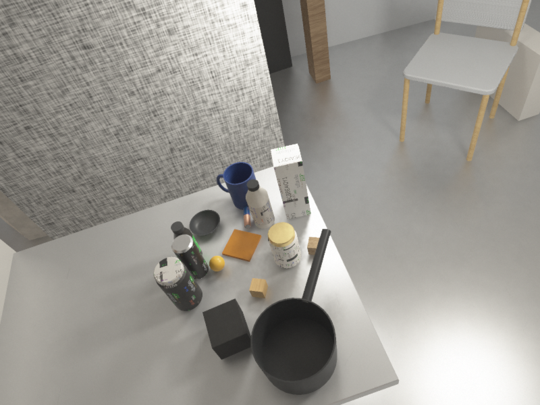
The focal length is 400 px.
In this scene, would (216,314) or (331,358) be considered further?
(216,314)

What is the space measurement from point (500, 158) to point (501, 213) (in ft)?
1.22

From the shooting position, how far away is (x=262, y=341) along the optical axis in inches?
34.84

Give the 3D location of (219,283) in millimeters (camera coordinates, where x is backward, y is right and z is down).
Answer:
(-1020, -127, 203)

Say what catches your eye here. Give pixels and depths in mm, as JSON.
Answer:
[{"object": "tile", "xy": [241, 245], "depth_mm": 1070}, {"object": "bowl", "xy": [204, 223], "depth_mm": 1148}, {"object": "can", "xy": [190, 256], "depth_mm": 956}, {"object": "jar", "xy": [284, 245], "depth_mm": 931}]

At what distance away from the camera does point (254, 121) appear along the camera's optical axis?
4.473 feet

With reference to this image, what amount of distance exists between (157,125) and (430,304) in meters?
1.33

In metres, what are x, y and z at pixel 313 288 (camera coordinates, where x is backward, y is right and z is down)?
(-0.858, 0.092, 0.183)

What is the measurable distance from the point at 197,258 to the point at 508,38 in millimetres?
2136

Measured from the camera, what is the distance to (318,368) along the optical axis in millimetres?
842

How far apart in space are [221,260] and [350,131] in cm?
172.1

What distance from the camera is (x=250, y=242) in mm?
1071

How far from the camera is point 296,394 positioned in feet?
2.69

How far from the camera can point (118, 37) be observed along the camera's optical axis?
1.05 meters

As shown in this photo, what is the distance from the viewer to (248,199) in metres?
1.03

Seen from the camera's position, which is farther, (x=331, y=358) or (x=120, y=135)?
(x=120, y=135)

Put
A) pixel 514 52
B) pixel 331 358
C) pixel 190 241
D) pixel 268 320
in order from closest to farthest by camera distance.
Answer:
pixel 331 358 < pixel 268 320 < pixel 190 241 < pixel 514 52

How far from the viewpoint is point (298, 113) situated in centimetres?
271.4
